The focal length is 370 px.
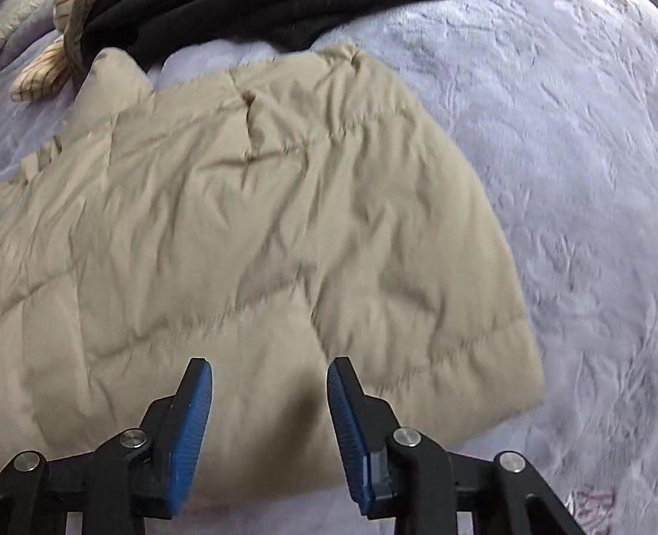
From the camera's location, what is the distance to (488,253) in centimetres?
14.5

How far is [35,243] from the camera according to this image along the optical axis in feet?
0.65

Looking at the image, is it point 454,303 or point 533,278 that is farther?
point 533,278

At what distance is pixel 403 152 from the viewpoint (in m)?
0.17

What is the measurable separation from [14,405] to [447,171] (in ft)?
0.96

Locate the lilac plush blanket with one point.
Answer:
[604,227]

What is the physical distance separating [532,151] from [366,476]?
0.804 feet

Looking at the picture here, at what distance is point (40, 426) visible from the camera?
0.522 feet

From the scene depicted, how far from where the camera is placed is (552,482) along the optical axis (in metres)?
0.15

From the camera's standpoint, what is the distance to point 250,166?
184mm

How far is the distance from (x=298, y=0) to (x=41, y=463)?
0.35m

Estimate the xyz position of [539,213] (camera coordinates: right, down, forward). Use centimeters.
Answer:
(14.2, -3.5, 21.4)

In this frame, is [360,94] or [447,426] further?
[360,94]

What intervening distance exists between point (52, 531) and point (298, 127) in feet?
0.65

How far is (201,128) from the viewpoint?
0.674 feet

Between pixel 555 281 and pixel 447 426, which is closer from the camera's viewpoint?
pixel 447 426

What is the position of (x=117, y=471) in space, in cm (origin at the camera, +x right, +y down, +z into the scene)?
(-4.2, 4.3, 5.7)

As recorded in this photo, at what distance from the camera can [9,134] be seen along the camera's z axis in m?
0.45
